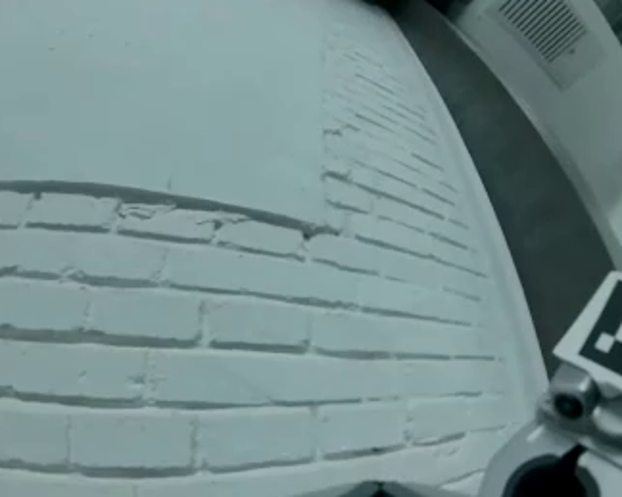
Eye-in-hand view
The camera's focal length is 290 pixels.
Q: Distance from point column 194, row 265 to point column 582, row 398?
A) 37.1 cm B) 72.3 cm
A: A
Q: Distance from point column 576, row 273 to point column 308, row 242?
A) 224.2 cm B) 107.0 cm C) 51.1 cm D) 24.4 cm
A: C
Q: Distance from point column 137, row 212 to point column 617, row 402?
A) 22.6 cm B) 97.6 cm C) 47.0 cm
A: C
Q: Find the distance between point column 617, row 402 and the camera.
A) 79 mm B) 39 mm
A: A
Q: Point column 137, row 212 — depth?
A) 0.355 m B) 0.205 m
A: A
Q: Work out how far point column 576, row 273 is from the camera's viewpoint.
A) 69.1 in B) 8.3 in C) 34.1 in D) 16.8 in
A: D
